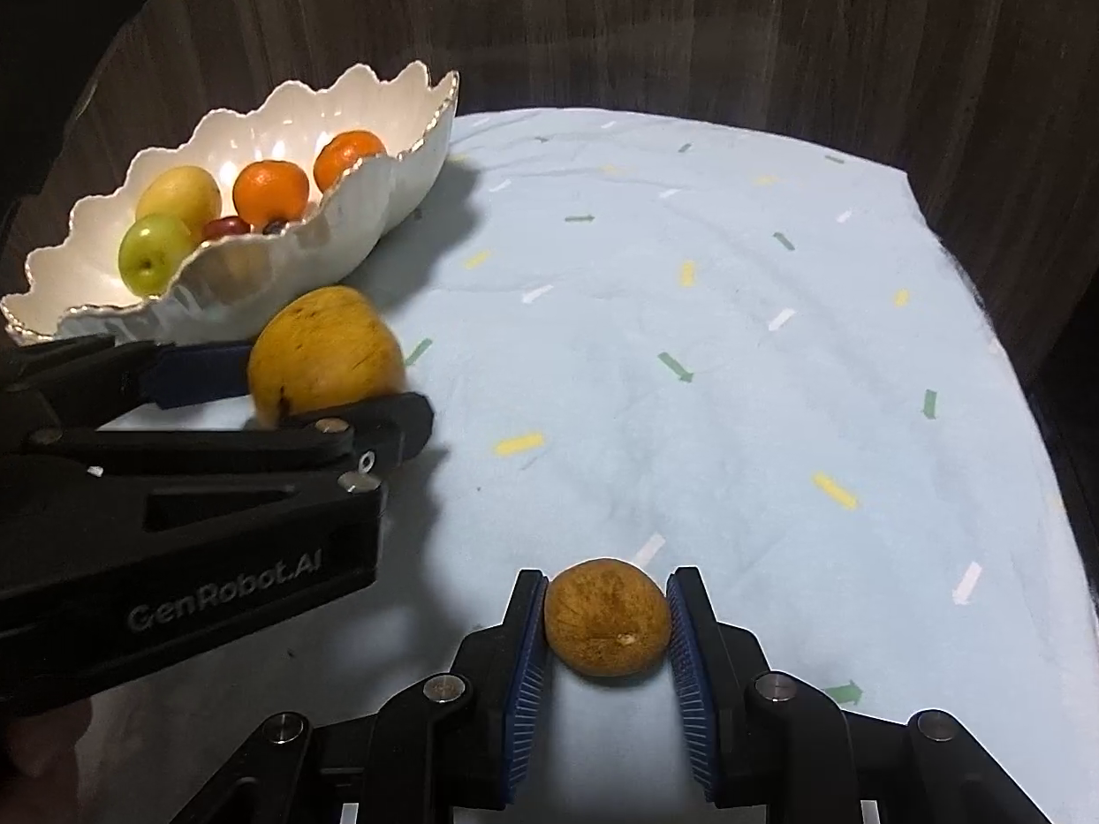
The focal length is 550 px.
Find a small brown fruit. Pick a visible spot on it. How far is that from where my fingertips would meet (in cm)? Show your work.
Where the fingertips would meet: at (611, 593), depth ≈ 12.9 cm
Small brown fruit: at (606, 616), depth ≈ 10.5 cm
Forward = object depth − fingertip depth = 10.5 − 12.9 = -2.4 cm
Right of the fingertips ≈ -0.1 cm
Down from the fingertips ≈ -0.2 cm
Straight-line distance = √(forward² + right² + down²) = √((-2.4)² + (-0.1)² + (-0.2)²) = 2.4 cm
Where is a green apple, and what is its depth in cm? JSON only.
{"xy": [159, 242], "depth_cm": 19.5}
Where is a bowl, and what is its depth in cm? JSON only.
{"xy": [223, 294], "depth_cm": 14.9}
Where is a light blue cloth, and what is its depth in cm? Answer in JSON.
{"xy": [846, 449], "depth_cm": 16.0}
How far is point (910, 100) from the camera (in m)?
0.392
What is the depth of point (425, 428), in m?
0.149
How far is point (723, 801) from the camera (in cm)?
6.5
